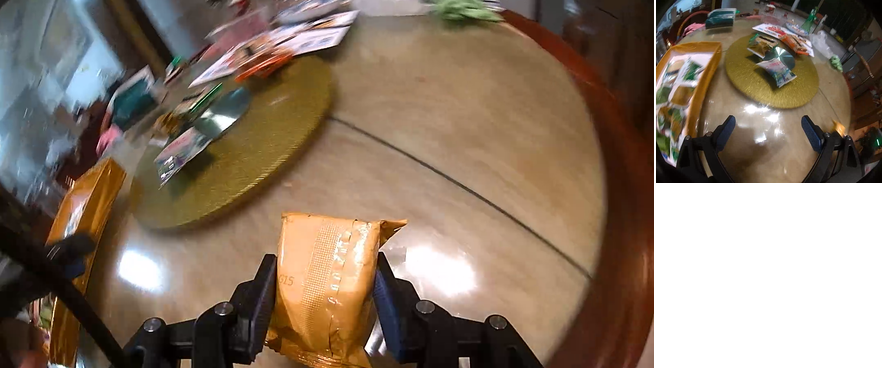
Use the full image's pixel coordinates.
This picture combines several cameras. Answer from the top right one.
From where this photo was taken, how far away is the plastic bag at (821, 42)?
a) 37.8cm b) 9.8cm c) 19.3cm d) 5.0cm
a
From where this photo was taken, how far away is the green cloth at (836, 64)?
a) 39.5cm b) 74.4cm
a
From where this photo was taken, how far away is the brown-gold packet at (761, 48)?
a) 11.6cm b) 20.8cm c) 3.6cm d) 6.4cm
b
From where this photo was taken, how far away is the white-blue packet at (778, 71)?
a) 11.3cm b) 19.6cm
b
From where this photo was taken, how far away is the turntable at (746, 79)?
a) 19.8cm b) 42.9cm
a
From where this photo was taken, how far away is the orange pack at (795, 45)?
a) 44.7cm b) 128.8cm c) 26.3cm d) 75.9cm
c
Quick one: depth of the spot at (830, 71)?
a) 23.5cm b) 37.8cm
b
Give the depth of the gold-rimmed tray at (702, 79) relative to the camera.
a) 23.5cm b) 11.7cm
b
